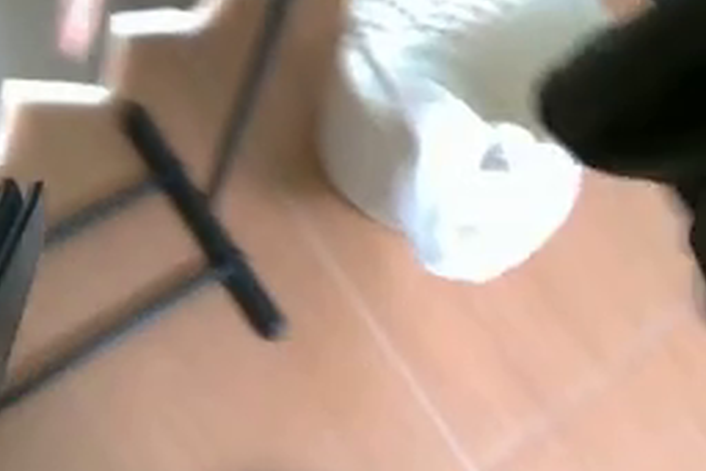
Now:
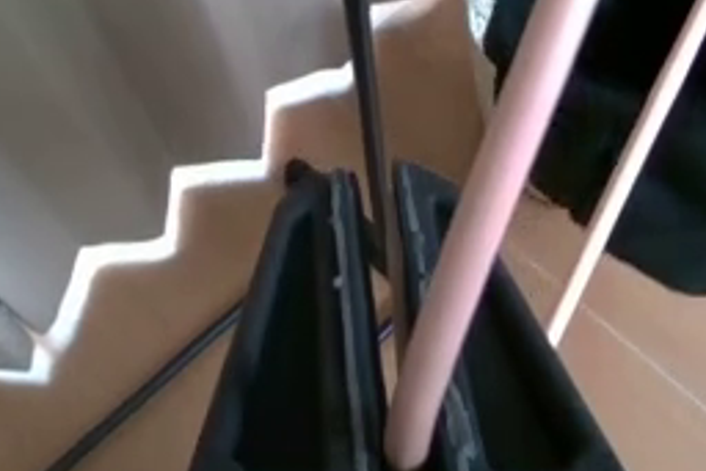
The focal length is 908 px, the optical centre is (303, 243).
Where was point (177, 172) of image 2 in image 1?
[12, 81]
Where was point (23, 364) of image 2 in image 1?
out of view
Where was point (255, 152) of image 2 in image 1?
[94, 82]
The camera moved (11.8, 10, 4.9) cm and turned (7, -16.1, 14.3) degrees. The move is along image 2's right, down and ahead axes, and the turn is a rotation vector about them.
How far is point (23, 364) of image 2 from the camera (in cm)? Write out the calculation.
Same point in image 1: out of view, so can't triangulate
Estimated depth ≈ 122.0 cm
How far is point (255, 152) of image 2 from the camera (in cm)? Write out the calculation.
Same point in image 1: (94, 82)
Lens distortion: small
Corrected for the turn = (94, 82) rotated by (-7, 16.1, -14.3) degrees = (333, 220)
Parallax in x = 333 − 255 = 78 px
Pixels from centre = 333 − 303 = 30 px
Depth = (focal length × move right − pixels from centre × move ahead) ÷ parallax = (908 × 11.8 − 30 × 4.9) ÷ 78 = (10714.4 − 147) ÷ 78 = 10567.4 ÷ 78 = 135.5 cm
